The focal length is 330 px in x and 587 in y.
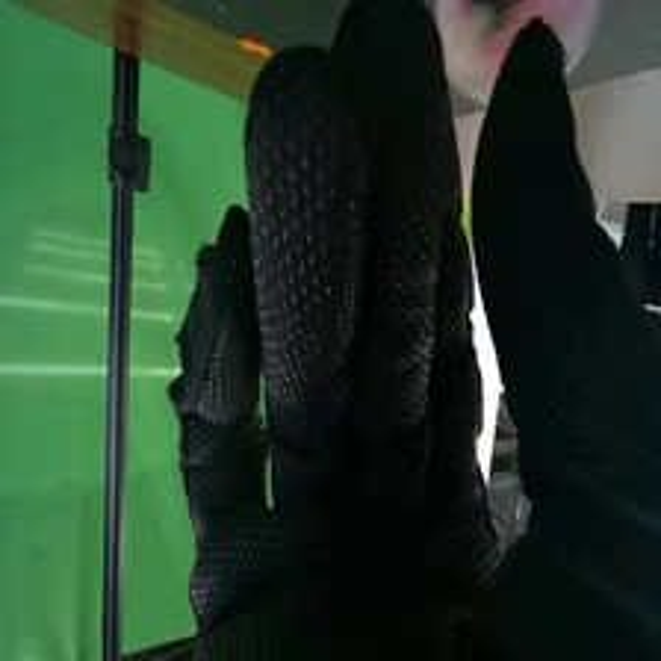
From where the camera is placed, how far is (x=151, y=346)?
1.089 metres

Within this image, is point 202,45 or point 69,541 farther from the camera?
point 69,541

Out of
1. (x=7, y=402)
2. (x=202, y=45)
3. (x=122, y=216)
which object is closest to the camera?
(x=202, y=45)

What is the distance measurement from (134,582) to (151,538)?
0.102 m

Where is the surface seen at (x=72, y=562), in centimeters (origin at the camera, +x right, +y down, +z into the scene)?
(-84.3, 42.4, 106.5)

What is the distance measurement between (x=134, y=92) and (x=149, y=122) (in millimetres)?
814

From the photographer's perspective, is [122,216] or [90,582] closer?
[122,216]

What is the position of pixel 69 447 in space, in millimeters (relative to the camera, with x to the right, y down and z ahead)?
(-819, 207, 1023)

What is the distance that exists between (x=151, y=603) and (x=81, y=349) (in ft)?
1.855

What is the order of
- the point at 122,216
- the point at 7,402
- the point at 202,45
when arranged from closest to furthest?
the point at 202,45, the point at 122,216, the point at 7,402

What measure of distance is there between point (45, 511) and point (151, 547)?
1.020ft

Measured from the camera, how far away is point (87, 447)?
41.15 inches

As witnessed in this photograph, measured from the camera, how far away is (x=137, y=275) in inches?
41.09

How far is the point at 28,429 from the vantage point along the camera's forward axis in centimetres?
96.9

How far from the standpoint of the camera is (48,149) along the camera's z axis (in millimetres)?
913

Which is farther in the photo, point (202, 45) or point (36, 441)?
point (36, 441)

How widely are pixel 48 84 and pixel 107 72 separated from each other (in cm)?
14.0

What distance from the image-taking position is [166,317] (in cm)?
109.6

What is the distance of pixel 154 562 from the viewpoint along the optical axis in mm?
1183

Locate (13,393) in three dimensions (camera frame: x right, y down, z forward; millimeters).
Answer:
(-914, 105, 944)

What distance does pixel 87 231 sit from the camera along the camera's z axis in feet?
3.196

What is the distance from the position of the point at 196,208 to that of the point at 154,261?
0.526 ft

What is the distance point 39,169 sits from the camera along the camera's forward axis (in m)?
0.909
